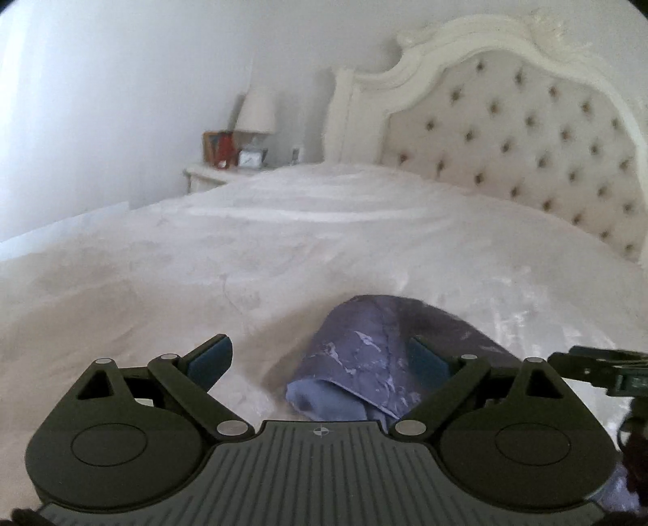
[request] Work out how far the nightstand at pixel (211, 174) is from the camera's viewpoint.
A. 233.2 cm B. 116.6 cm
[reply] B
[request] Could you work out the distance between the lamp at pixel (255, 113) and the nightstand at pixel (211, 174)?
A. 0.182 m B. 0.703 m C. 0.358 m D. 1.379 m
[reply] C
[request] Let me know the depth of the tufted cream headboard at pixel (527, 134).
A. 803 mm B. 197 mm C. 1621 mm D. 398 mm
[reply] A
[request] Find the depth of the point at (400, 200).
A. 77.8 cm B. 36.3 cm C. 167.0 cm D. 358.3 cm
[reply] A
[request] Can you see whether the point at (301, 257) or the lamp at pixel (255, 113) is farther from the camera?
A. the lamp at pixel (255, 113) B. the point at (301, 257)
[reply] A
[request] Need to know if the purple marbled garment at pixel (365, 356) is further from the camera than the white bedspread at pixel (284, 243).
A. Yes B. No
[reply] B
